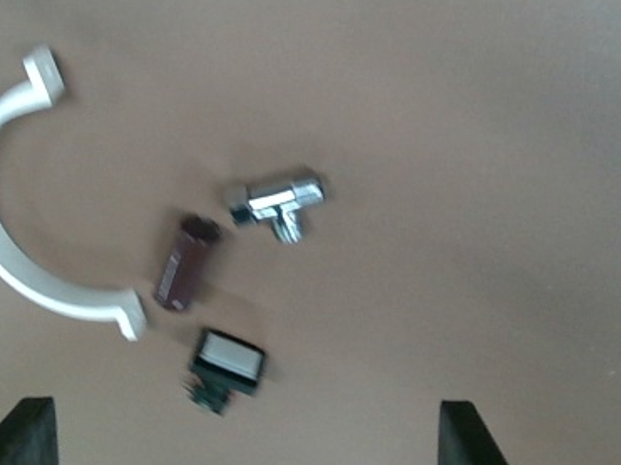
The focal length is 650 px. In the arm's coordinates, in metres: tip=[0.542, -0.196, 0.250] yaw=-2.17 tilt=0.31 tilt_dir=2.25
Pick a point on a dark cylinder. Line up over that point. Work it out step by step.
Dark cylinder: pixel (195, 238)
Going straight down, the gripper lands at: (308, 136)
Gap right in the picture ≈ -0.070 m
Gap up in the picture ≈ -0.060 m
Picture right, in the arm's axes = (cos(yaw), sin(yaw)) = (cos(-2.17), sin(-2.17)) = (-0.564, -0.826)
Picture up, in the arm's axes = (-sin(yaw), cos(yaw)) = (0.826, -0.564)
Move = gap right × picture right + gap up × picture up = -0.070 × (-0.564, -0.826) + (-0.060) × (0.826, -0.564) = (-0.010, 0.092) m
Goal = tip + move = (0.542, -0.196) + (-0.010, 0.092) = (0.532, -0.104) m
Distance to move = √((-0.010)² + 0.092²) = 0.093 m
Already lined up (within 0.02 m)? 0.093 ≥ 0.02, so no
